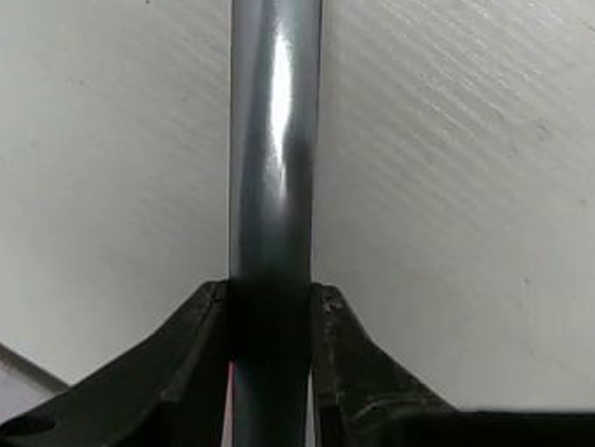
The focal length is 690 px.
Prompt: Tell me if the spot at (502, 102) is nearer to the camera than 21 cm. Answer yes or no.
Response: yes

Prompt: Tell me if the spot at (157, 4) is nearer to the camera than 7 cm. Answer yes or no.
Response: no

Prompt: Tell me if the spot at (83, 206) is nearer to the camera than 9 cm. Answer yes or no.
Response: no

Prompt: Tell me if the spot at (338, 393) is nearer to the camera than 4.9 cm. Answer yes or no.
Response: no

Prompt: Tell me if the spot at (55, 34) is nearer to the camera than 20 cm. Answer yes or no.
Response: yes

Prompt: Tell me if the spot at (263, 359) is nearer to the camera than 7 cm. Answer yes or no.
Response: no

